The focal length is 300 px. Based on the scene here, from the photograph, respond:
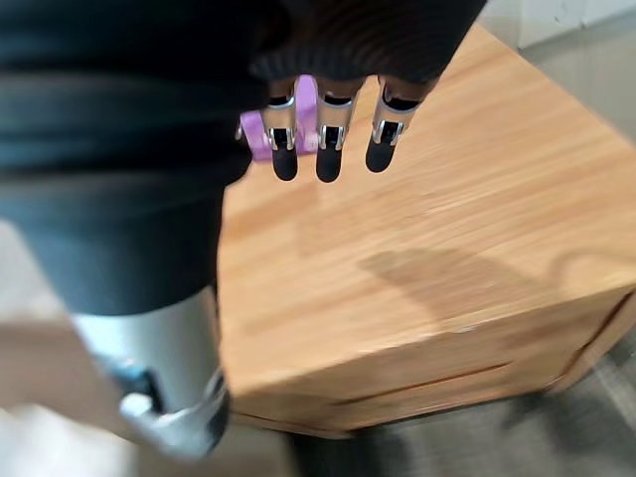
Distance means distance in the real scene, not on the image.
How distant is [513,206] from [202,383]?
299mm

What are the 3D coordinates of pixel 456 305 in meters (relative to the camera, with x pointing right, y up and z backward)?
(0.122, -0.046, -0.250)

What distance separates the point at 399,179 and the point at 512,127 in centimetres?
12.7

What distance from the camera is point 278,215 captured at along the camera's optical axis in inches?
14.65

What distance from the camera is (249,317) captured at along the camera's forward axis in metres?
0.313

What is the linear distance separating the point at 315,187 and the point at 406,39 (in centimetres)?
31.9

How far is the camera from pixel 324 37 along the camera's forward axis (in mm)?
53

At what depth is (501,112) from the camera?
0.333 meters

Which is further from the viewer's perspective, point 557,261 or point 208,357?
point 557,261

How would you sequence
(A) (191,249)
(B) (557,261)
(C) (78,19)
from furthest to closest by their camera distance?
(B) (557,261)
(A) (191,249)
(C) (78,19)

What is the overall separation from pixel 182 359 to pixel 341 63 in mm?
75

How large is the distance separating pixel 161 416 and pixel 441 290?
0.778 ft

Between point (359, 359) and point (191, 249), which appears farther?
point (359, 359)

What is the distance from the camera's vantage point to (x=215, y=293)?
0.080 m

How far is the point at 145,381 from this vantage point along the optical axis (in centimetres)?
7.3

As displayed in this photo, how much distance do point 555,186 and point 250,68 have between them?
1.050 feet

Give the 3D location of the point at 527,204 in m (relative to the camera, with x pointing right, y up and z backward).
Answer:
(0.196, 0.042, -0.270)

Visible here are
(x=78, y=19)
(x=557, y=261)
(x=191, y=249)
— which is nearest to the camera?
(x=78, y=19)

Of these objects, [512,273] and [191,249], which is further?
[512,273]

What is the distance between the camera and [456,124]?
345mm

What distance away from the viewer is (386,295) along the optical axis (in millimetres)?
274

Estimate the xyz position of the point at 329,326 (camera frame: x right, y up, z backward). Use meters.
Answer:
(0.018, -0.071, -0.279)

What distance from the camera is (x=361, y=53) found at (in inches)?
2.31
